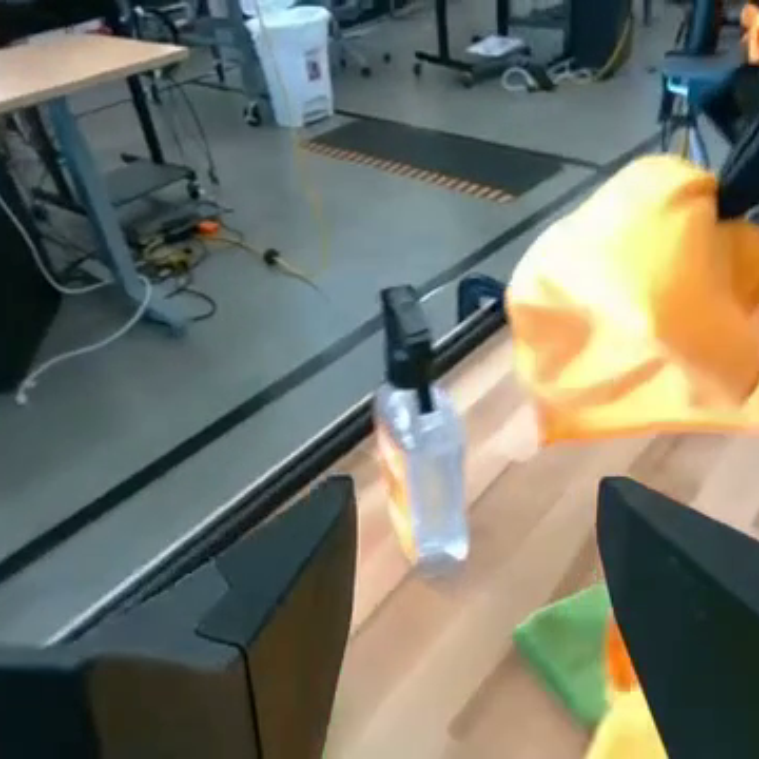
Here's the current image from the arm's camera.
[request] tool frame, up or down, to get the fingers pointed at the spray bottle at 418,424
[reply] down
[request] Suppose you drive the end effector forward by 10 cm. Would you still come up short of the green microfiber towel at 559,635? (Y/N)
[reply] Y
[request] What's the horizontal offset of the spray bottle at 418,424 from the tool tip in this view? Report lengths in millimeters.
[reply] left: 10 mm
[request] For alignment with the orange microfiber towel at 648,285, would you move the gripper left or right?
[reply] right
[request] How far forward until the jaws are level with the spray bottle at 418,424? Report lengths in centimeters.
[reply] 30.6 cm
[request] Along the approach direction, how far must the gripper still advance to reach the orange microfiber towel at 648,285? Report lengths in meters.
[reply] 0.197 m
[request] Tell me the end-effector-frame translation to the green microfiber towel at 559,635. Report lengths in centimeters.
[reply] right: 8.4 cm, then down: 25.6 cm, then forward: 27.4 cm
